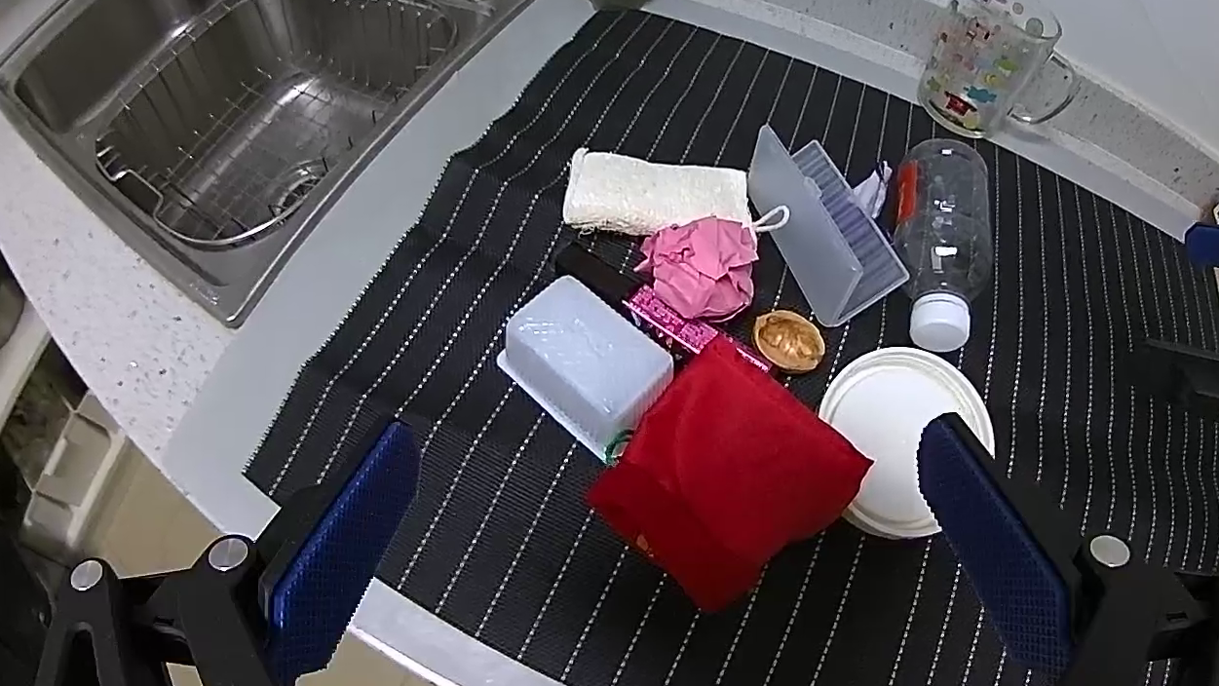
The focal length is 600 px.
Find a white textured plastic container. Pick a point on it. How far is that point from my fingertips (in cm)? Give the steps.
Where the fingertips would meet: at (669, 413), depth ≈ 13.1 cm
White textured plastic container: at (579, 361), depth ≈ 24.7 cm
Forward = object depth − fingertip depth = 24.7 − 13.1 = 11.6 cm
Right of the fingertips ≈ -3.8 cm
Down from the fingertips ≈ 0.9 cm
Straight-line distance = √(forward² + right² + down²) = √(11.6² + (-3.8)² + 0.9²) = 12.2 cm
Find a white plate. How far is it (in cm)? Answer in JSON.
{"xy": [883, 400], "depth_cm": 27.9}
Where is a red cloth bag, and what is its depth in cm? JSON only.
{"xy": [731, 471], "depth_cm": 24.1}
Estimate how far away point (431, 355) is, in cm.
28.1
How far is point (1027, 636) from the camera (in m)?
0.061
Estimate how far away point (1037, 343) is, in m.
0.322
